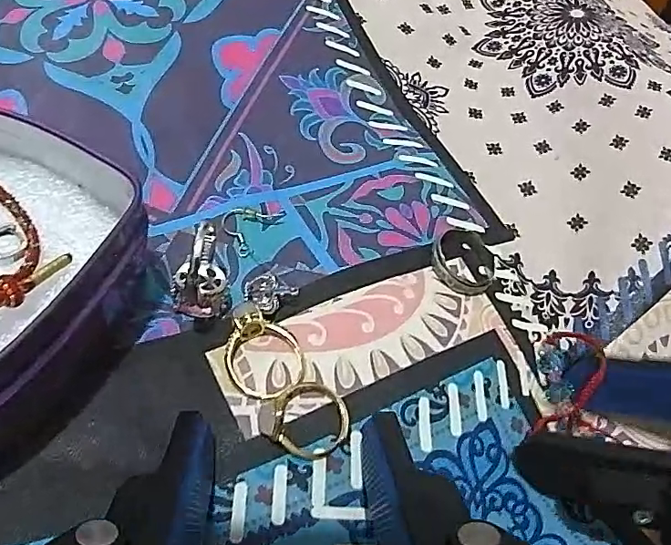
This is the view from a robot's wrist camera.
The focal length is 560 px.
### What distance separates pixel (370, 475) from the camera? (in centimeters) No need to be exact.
11 cm

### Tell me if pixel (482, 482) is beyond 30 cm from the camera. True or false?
false

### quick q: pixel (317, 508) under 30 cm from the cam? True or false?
true

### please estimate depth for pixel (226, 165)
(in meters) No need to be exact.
0.17 m

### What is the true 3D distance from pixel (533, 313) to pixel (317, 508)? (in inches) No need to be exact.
4 in

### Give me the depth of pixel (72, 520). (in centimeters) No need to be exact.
10 cm

